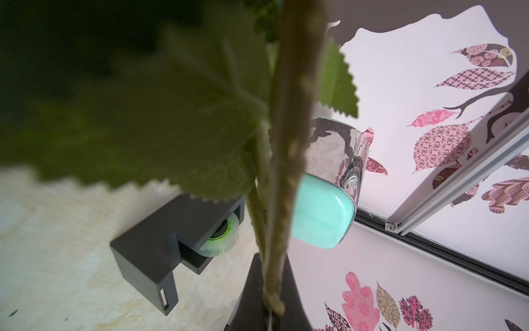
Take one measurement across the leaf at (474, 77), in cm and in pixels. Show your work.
Physical size ≈ 3.7 cm
Edge pixels: (473, 68), (476, 89)
Size in pixels = √((476 − 473)² + (89 − 68)²) = 21 px
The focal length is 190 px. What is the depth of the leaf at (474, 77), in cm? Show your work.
Distance from the camera = focal length × physical size / size in pixels = 190 × 3.7 / 21 = 33.5 cm
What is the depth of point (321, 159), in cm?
31.3
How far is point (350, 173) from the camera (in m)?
0.305
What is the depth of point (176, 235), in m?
0.164
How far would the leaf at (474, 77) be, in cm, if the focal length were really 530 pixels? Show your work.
Distance from the camera = focal length × physical size / size in pixels = 530 × 3.7 / 21 = 93.4 cm
